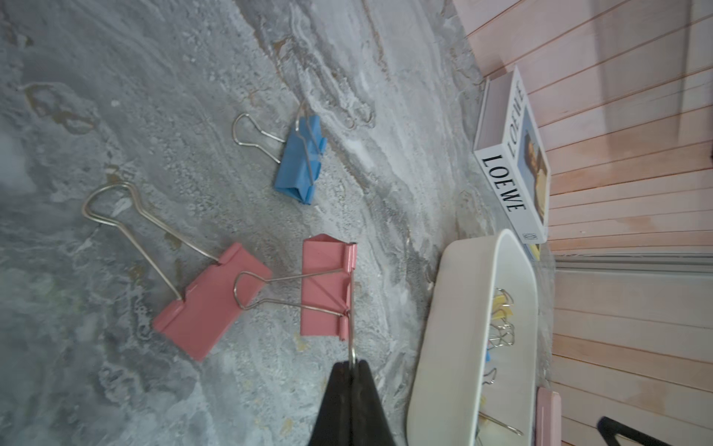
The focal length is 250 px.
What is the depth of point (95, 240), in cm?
10.6
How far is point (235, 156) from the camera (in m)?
0.147
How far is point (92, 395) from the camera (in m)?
0.102
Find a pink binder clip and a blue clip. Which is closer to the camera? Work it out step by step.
Pink binder clip: at (194, 321), depth ≈ 11.7 cm
Blue clip: at (300, 163), depth ≈ 15.5 cm
Compare the depths: 11.7 < 15.5
Closer to the camera: pink binder clip
